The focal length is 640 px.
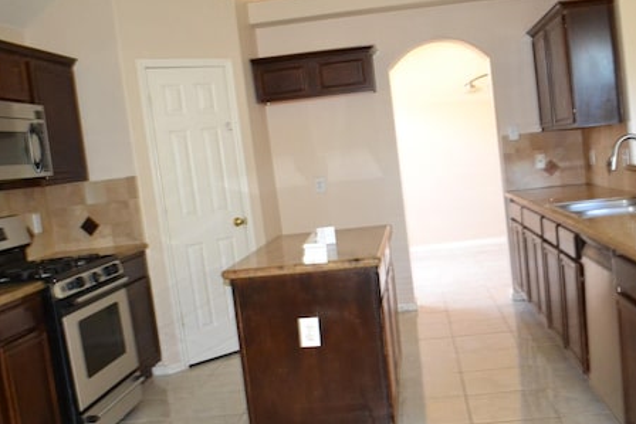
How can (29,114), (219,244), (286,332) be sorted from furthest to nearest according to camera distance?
1. (219,244)
2. (29,114)
3. (286,332)

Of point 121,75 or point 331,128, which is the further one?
point 331,128

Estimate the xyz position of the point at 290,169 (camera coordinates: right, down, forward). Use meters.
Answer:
(-0.23, -0.35, 5.36)

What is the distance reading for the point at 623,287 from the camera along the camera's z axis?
2.30 metres

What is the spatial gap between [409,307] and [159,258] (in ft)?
6.96

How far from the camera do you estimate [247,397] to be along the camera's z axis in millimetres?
2775

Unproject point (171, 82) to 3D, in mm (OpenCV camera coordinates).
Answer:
(-979, -864, 4369)

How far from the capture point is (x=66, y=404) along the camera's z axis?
3.19 m

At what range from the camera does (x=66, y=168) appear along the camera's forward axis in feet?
13.3

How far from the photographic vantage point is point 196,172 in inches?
176

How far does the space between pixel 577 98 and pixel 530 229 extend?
2.96 feet

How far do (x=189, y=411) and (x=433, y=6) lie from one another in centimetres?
359

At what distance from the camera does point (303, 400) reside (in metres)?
2.73

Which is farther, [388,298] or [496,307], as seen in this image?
[496,307]

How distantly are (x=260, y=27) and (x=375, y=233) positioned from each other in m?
2.62

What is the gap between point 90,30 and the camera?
4.23 meters

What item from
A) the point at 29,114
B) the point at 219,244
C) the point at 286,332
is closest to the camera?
the point at 286,332

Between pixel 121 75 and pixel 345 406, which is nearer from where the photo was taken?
pixel 345 406

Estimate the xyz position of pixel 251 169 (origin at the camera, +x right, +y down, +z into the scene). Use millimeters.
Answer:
(-477, -310, 4703)

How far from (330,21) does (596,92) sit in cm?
227

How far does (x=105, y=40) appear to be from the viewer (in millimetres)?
4202

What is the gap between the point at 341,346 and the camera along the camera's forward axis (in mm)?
2694

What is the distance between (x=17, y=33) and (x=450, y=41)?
315cm
